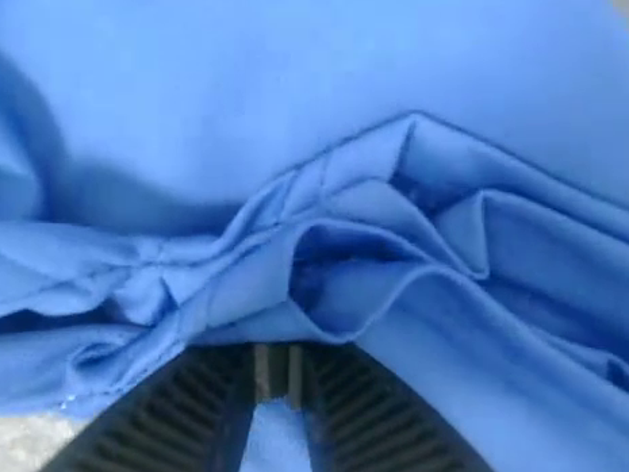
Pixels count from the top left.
Prompt: Find the depth of the spot at pixel (441, 148).
Response: 10.0 cm

Prompt: Depth estimate for the spot at pixel (259, 208), please.
Response: 10.8 cm

Prompt: does the camera sit more than 7 cm from the spot at pixel (31, 396)
Response: yep

Prompt: how about the spot at pixel (152, 452), is it farther than 20 cm from the camera
Response: nope

